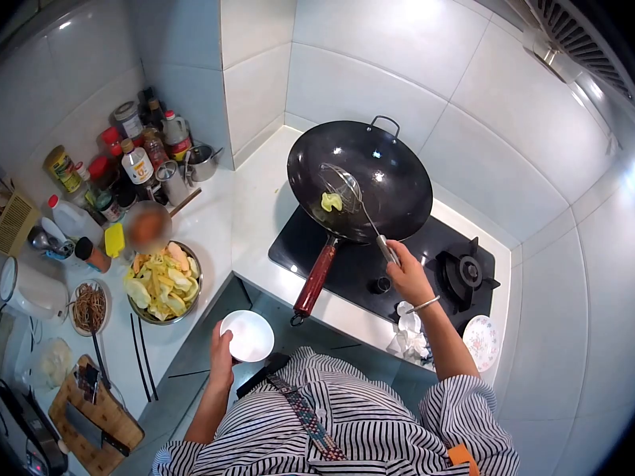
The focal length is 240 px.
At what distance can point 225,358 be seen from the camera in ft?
1.29

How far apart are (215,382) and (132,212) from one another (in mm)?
561

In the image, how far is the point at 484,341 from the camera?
0.61 meters

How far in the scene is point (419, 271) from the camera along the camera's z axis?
1.234ft

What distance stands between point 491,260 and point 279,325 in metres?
1.11

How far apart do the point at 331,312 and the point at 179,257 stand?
1.329 feet

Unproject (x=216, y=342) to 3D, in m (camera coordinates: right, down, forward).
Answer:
(-0.199, 0.207, 0.422)

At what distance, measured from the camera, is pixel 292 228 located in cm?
68.6

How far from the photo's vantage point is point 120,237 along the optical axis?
0.51 m

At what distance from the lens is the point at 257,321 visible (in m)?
0.50

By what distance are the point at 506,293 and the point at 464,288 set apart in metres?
0.29

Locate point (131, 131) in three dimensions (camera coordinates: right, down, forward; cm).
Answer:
(-59.4, -34.6, 55.7)

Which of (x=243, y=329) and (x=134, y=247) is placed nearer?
(x=243, y=329)

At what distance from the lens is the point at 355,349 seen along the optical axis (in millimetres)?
1267

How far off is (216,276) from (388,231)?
0.48m

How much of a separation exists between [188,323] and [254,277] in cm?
21.8

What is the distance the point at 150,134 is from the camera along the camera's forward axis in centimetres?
52.9

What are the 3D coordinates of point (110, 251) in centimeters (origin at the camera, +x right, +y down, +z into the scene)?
(-58.4, 3.8, 50.2)

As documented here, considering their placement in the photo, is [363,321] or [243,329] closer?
[243,329]

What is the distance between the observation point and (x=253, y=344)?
19.26 inches
